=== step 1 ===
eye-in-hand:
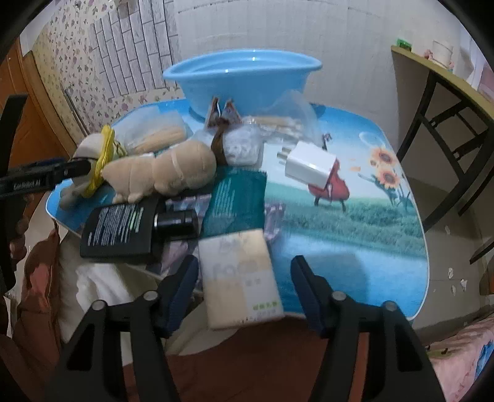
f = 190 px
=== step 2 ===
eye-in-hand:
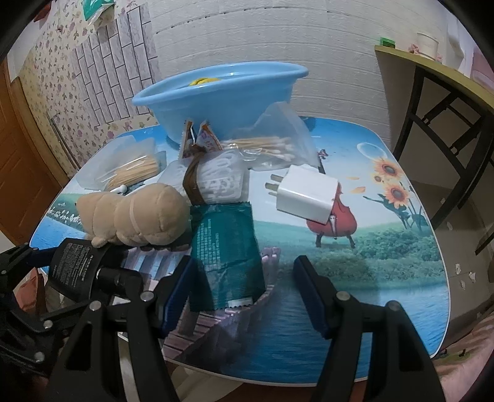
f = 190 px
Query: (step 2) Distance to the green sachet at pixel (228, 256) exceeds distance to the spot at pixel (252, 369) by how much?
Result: Around 4.5 cm.
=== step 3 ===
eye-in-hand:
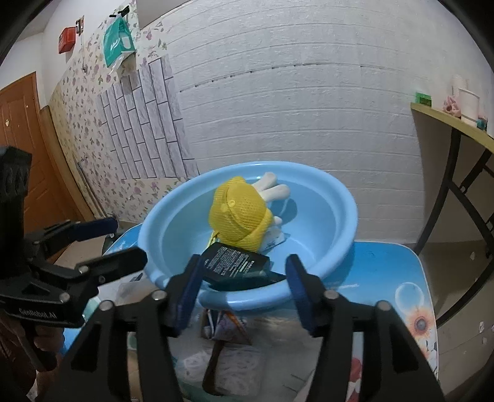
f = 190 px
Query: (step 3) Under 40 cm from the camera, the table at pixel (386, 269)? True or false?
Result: True.
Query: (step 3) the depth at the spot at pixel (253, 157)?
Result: Around 71.4 cm.
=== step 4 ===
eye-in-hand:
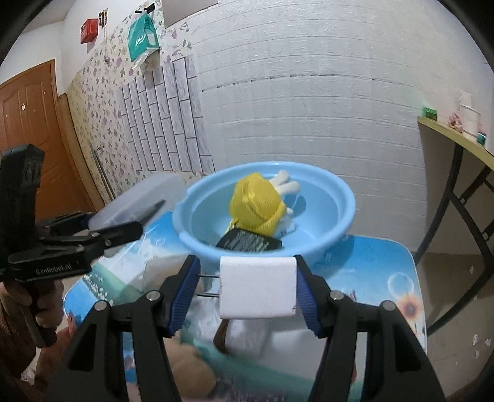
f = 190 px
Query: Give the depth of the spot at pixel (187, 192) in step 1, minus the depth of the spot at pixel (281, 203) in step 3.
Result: -10.4 cm.
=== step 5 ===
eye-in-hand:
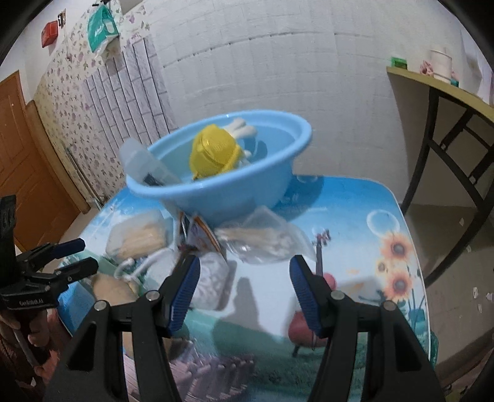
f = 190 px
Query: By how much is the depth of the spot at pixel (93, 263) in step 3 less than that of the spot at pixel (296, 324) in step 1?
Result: 3.0 cm.
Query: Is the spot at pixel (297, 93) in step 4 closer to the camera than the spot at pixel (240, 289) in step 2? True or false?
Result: False.
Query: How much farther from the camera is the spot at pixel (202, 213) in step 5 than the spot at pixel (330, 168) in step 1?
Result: 2.6 cm.
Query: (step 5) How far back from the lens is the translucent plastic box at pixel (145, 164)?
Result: Around 17.5 cm.
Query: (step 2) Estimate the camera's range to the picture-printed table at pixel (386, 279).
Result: Around 10.3 cm.
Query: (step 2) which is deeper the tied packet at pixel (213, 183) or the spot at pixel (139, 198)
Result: The tied packet at pixel (213, 183).
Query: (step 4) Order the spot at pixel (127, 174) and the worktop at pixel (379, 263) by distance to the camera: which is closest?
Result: The worktop at pixel (379, 263).
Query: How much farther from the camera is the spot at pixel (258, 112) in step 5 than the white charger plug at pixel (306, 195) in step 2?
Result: 17.0 cm.
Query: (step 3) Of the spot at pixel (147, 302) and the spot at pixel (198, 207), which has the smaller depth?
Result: The spot at pixel (147, 302).
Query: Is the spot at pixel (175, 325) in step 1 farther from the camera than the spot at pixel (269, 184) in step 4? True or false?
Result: False.
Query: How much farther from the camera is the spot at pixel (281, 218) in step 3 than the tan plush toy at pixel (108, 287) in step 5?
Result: 16.3 cm.
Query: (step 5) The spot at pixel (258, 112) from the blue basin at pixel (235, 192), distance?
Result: Around 20.5 cm.
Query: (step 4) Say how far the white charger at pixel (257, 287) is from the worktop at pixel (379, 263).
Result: Around 23.8 cm.
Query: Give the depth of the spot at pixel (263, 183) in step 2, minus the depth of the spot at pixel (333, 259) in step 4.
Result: -7.0 cm.
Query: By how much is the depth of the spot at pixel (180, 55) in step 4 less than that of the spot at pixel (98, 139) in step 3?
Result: 31.5 cm.
